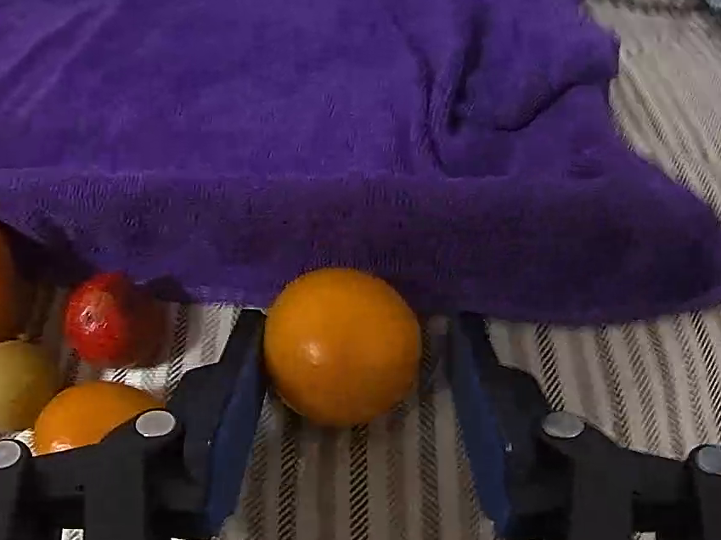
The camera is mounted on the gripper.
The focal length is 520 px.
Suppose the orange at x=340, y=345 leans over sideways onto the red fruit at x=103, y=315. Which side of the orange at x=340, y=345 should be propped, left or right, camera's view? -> Left
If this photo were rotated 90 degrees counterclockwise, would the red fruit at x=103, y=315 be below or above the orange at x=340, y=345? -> Below
